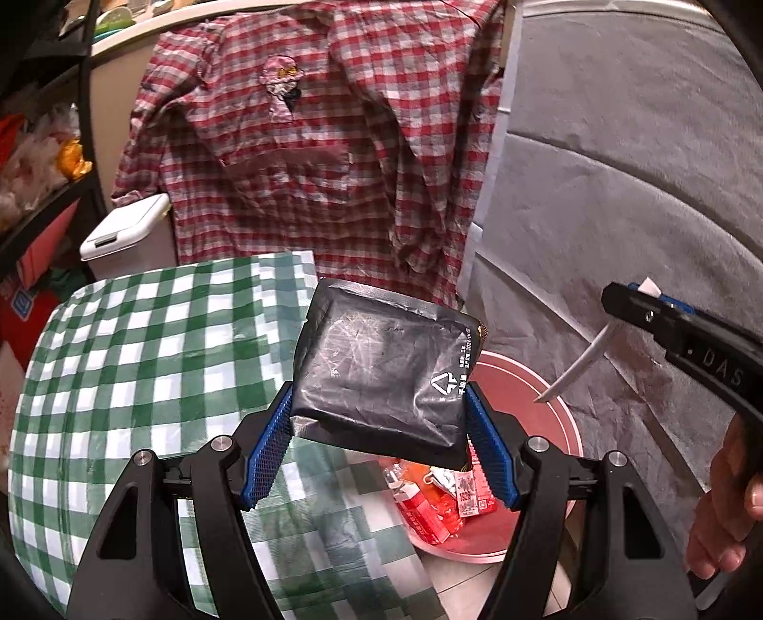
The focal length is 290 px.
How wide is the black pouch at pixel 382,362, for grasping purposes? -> Something like 7.1 centimetres.
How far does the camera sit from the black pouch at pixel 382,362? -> The black pouch at pixel 382,362 sits about 11.5 centimetres away.
